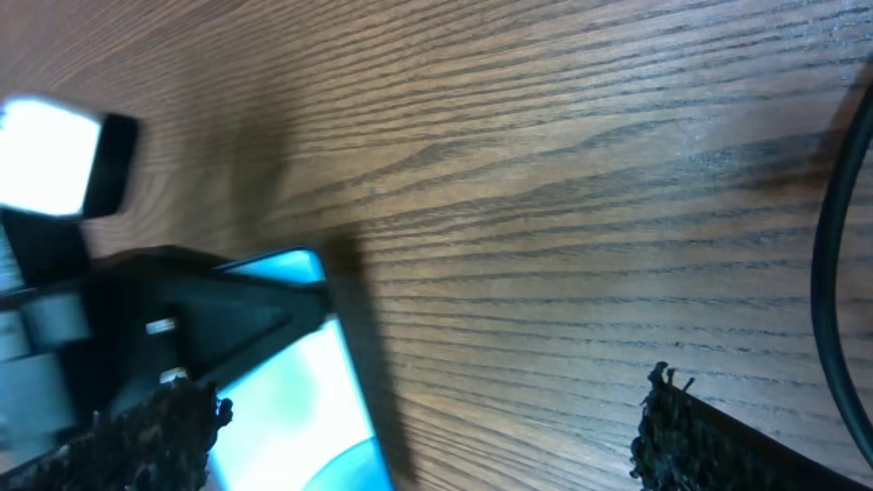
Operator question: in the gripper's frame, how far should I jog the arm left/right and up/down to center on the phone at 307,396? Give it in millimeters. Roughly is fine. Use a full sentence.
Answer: To center the phone at 307,396 on the tool axis, the gripper moves 60mm left and 83mm down.
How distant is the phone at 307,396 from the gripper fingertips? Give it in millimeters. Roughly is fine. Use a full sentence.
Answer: Measured at the fingertips, my distance to the phone at 307,396 is 136mm.
